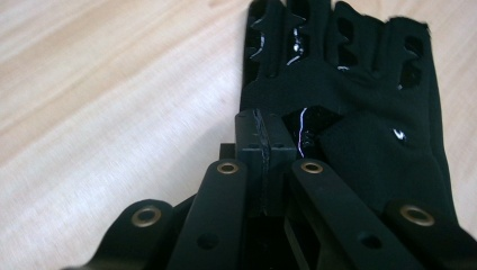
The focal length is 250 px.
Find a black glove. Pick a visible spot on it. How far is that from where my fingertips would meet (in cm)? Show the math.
Where the fingertips would meet: at (260, 139), depth ~ 11.2 cm
Black glove: at (340, 73), depth ~ 11.9 cm
Ahead = object depth - fingertip depth = 11.9 - 11.2 = 0.7 cm
Right of the fingertips ~ 4.0 cm
Down from the fingertips ~ -3.2 cm
Straight-line distance = sqrt(ahead**2 + right**2 + down**2) = sqrt(0.7**2 + 4.0**2 + (-3.2)**2) = 5.2 cm
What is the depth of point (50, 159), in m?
0.109
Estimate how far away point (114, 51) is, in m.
0.128
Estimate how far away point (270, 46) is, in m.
0.124
